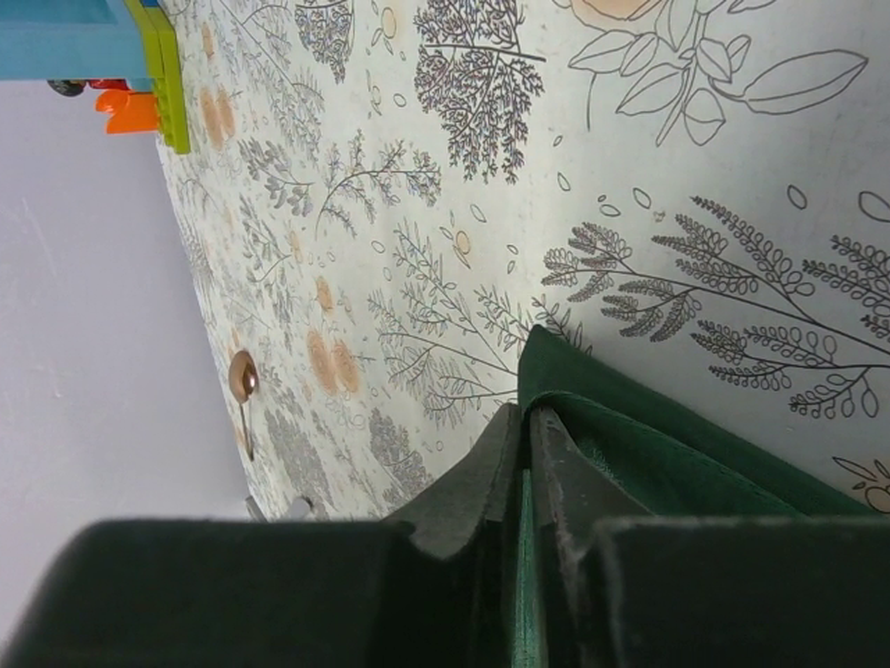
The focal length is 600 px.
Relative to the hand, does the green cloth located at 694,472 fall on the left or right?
Right.
